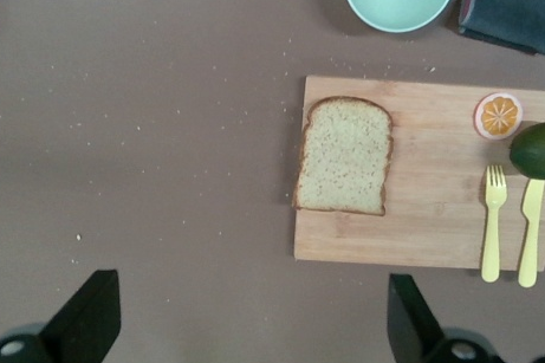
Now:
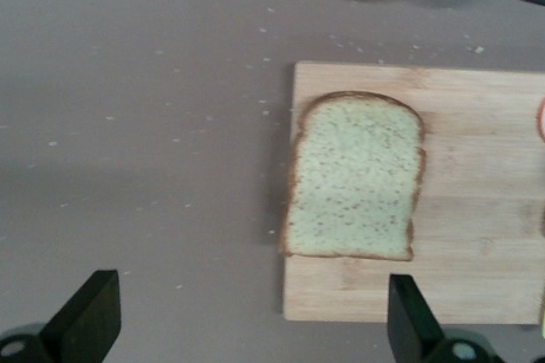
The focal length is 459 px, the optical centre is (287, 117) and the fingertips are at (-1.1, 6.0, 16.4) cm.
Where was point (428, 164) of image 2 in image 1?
[396, 148]
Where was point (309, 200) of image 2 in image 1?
[313, 170]
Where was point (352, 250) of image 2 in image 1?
[343, 206]
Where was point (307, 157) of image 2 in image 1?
[312, 139]
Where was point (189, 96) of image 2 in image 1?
[233, 97]
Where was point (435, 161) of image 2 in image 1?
[401, 146]
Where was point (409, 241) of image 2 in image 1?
[382, 201]
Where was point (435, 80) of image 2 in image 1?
[401, 90]
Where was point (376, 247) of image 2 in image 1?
[359, 205]
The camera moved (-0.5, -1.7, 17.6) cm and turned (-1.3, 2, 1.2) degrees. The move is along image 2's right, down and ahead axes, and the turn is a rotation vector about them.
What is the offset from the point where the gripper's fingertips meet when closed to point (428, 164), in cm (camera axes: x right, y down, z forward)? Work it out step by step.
Match in image 1: (396, 148)
Lens distortion: small
With the camera's turn undone = (396, 148) rotated by (1.3, -2, -1.2) degrees = (380, 135)
Shift in x = 380 - 428 = -48 px
Pixels from centre = 380 - 287 = 93 px
Depth = (focal length * move right - pixels from centre * move ahead) / shift = (459 * (-0.5) - 93 * 17.6) / (-48) = (-229.5 - 1636.8) / (-48) = -1866.3 / (-48) = 38.9 cm
Right of the camera = (x - centre x) * depth / focal length = (428 - 287) * 38.9 / 459 = 11.9 cm
Down from the camera = (y - centre y) * depth / focal length = (164 - 117) * 38.9 / 459 = 4.0 cm
From the fingertips = (right, down, depth) - fingertips = (11.9, 4.0, 38.9) - (-1.1, 6.0, 16.4) = (13.0, -2.0, 22.5) cm
Between the fingers? no
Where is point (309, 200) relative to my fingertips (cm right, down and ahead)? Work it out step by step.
Match in image 1: (313, 170)
Lens distortion: small
With the camera's turn undone = (313, 170) rotated by (1.3, -2, -1.2) degrees = (298, 159)
Shift in y = 159 - 200 = -41 px
Pixels from centre = 159 - 117 = 42 px
Depth = (focal length * move down - pixels from centre * move ahead) / shift = (459 * (-1.7) - 42 * 17.6) / (-41) = (-780.3 - 739.2) / (-41) = -1519.5 / (-41) = 37.1 cm
Right of the camera = (x - centre x) * depth / focal length = (309 - 287) * 37.1 / 459 = 1.8 cm
Down from the camera = (y - centre y) * depth / focal length = (200 - 117) * 37.1 / 459 = 6.7 cm
From the fingertips = (right, down, depth) - fingertips = (1.8, 6.7, 37.1) - (-1.1, 6.0, 16.4) = (2.9, 0.7, 20.7) cm
Between the fingers? no
